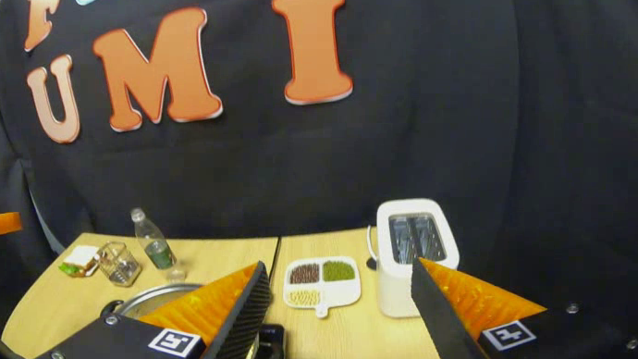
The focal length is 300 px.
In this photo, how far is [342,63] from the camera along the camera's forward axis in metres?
0.582

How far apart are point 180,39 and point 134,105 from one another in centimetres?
21.6

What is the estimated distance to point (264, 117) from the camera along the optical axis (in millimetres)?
628

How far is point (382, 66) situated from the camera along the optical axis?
583mm

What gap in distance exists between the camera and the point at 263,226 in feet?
2.490

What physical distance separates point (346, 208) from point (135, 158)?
566 mm

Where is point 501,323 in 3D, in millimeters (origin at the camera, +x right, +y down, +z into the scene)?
(59, 58, 74)

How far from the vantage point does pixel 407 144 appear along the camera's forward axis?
2.182 feet

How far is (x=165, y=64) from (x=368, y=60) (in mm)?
462

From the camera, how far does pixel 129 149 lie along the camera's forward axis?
0.646m

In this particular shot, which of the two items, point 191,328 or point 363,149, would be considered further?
point 363,149

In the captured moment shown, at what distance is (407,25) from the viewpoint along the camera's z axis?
53.4 cm

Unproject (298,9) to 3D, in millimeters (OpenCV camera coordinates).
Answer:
(-49, -400, 522)

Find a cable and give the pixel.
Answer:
(277, 250)

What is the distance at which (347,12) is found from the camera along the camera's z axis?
0.529m

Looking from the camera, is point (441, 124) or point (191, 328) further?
point (441, 124)

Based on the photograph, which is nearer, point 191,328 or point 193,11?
point 191,328

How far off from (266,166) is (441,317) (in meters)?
0.615
